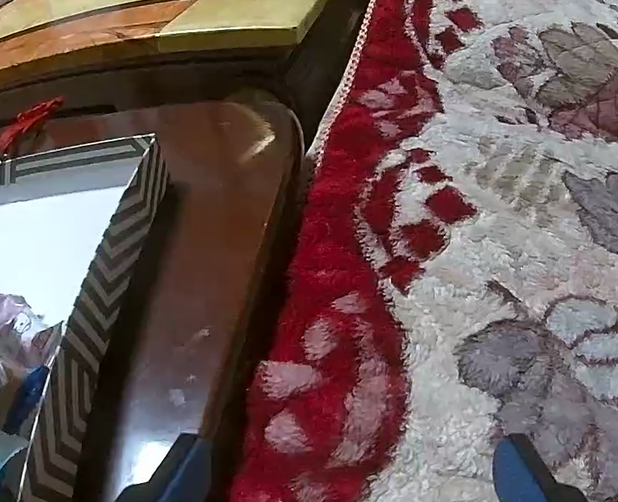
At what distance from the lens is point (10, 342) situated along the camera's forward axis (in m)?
0.178

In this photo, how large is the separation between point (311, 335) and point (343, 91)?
256mm

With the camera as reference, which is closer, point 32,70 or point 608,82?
point 608,82

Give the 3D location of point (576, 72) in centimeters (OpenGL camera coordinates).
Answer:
(24.3, 17.9, -34.5)

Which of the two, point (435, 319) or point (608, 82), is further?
point (608, 82)

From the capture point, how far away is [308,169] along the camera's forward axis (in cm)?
32.3

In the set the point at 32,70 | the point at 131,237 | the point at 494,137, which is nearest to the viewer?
the point at 131,237

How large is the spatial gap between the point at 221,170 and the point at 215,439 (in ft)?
0.565

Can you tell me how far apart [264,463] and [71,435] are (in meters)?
0.087

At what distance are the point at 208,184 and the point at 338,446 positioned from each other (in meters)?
0.177

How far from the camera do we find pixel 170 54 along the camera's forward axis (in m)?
0.477

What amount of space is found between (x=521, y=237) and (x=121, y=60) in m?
0.487

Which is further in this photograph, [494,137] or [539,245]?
[494,137]

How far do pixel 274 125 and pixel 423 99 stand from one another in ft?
0.462

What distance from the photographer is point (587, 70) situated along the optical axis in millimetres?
342

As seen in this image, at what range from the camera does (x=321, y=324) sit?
0.225 metres

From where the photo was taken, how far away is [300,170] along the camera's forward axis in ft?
1.027

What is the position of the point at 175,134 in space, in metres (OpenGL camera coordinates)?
(-0.100, 0.089, -0.320)

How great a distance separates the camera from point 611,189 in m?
0.286

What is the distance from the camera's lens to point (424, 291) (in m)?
0.227

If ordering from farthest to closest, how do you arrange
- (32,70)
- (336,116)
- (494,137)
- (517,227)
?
(32,70)
(336,116)
(494,137)
(517,227)

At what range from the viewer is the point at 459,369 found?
0.194 metres

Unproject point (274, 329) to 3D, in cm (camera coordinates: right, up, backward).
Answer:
(-1.8, -4.0, -23.0)
